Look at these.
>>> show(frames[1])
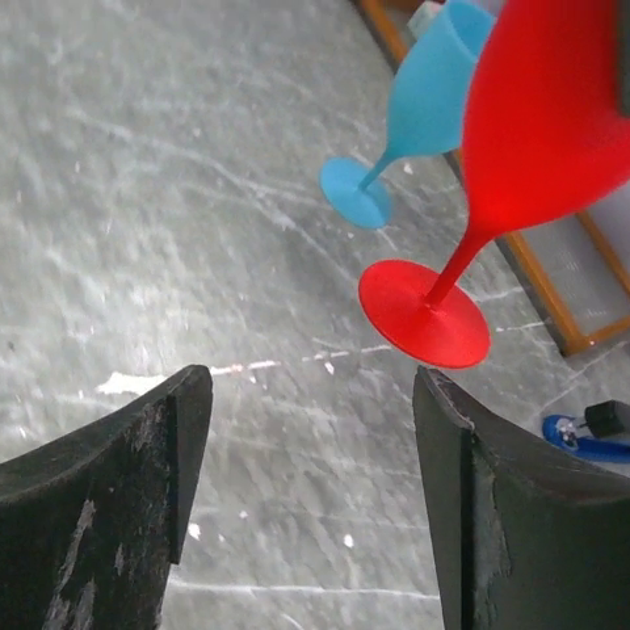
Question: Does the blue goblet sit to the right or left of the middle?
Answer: Right.

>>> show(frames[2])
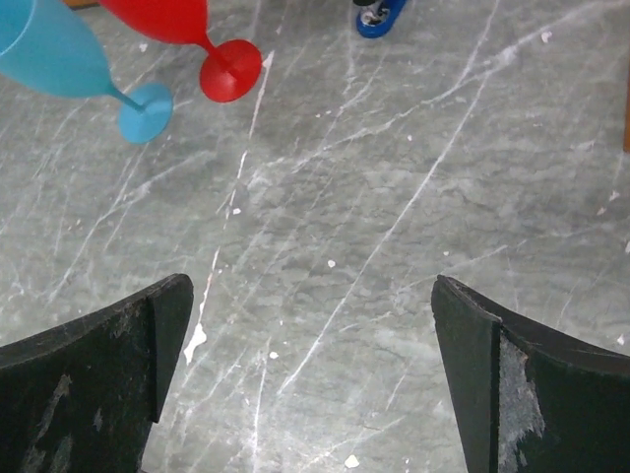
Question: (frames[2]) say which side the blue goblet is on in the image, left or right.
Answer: Left.

